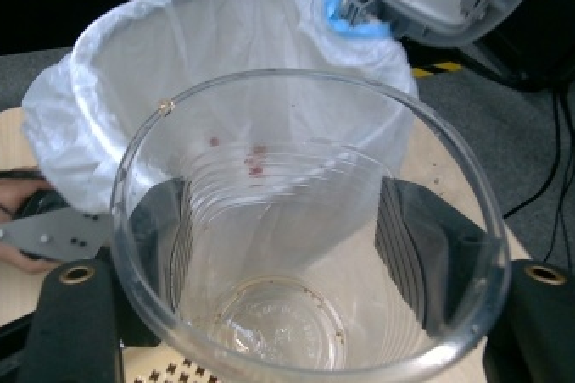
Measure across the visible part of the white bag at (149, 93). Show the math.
Physical span ≈ 23.0 cm
Edge pixels: (30, 138), (338, 24)
Apparent span = √((338 - 30)² + (138 - 24)²) = 328 px
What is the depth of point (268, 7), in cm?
30.6
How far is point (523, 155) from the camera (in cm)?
134.9
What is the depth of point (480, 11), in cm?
19.4
